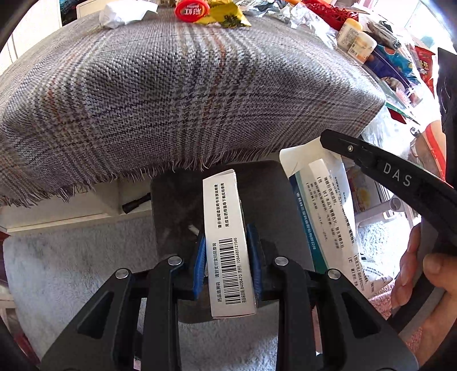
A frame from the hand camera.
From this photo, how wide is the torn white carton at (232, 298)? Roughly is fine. I'd say 2 cm.
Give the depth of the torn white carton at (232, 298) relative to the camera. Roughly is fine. The camera is 8 cm from the torn white carton at (232, 298).
